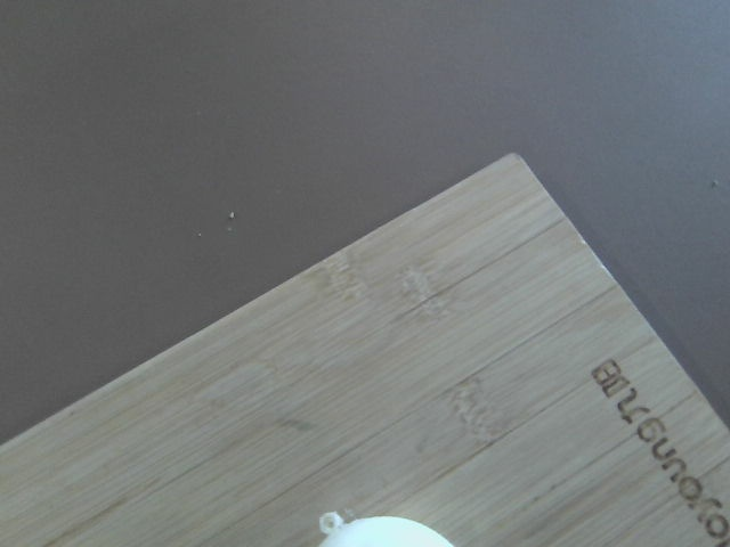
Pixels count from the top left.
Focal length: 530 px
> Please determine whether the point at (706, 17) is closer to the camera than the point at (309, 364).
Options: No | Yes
No
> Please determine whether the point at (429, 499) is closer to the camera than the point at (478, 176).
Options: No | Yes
Yes
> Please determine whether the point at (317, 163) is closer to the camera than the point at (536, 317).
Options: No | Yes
No
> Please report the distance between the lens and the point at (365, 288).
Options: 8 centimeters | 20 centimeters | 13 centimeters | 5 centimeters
20 centimeters
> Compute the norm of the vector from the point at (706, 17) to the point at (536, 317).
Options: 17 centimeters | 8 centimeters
17 centimeters
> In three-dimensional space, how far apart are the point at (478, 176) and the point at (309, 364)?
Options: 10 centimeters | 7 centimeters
10 centimeters
